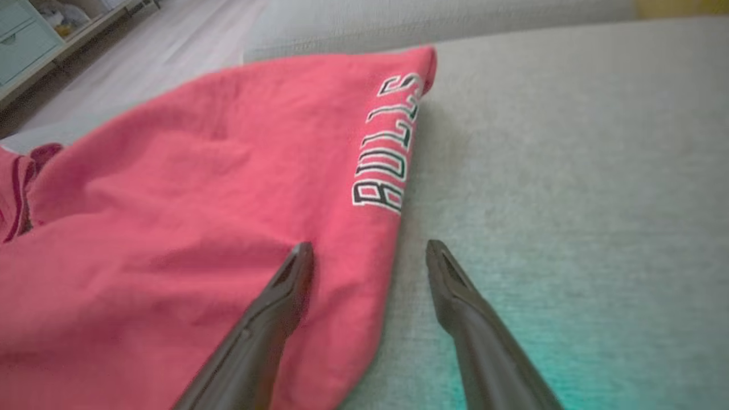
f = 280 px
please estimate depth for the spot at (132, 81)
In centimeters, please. That's 140.4 centimeters.
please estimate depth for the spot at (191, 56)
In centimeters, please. That's 141.3 centimeters.
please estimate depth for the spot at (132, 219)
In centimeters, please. That's 12.5 centimeters.
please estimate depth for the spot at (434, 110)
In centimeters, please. That's 16.7 centimeters.
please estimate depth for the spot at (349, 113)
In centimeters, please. That's 12.3 centimeters.
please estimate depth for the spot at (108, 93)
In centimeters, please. That's 137.3 centimeters.
